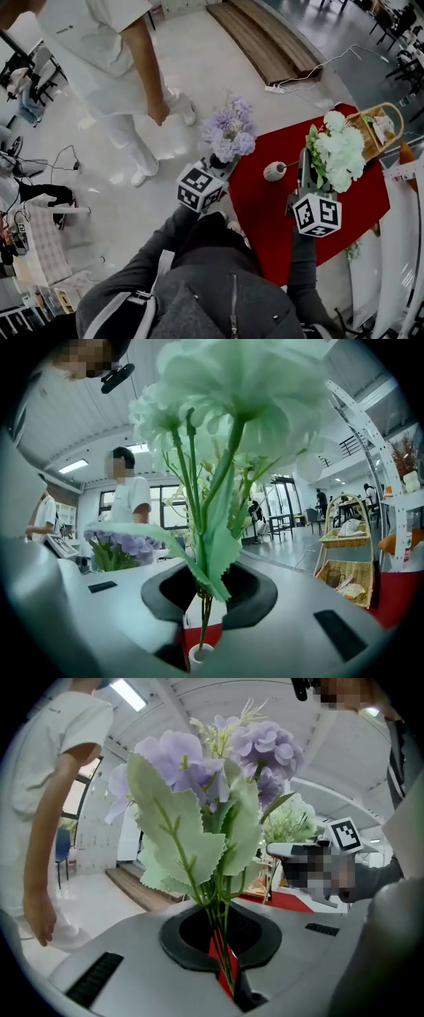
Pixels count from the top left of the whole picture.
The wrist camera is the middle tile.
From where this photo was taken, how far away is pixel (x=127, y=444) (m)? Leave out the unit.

1.54

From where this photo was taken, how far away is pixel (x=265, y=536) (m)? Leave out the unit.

3.25

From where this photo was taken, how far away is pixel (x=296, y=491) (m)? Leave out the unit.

4.22

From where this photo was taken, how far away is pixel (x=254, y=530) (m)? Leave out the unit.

3.17

